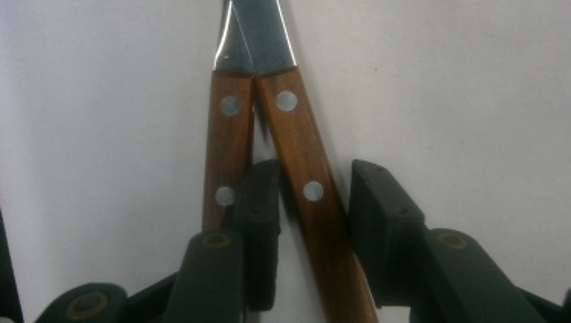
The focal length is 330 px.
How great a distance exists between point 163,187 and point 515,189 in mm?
119

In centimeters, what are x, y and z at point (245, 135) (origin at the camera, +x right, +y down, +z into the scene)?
(-1.1, -0.7, 9.5)

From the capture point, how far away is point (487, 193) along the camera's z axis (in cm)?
11.3

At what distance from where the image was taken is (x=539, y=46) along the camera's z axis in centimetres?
11.0

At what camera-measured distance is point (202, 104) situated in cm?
10.9

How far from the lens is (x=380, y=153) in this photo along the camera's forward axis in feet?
0.364

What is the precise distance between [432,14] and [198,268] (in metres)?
0.105

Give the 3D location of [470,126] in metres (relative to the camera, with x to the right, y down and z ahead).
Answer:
(0.062, -0.012, 0.111)

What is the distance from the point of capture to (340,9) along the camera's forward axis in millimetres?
108

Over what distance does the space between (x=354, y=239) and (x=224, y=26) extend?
7.6 cm

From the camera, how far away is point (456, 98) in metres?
0.110

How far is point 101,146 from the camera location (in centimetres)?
10.9

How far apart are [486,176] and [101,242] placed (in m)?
0.132

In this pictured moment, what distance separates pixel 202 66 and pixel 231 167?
0.040 metres

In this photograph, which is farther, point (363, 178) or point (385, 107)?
point (385, 107)

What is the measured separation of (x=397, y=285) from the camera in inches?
2.83

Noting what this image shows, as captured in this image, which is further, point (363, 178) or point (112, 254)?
point (112, 254)

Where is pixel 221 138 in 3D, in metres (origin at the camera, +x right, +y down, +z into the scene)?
(-0.018, -0.007, 0.095)

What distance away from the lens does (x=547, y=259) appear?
114 millimetres

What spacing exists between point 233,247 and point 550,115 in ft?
0.376
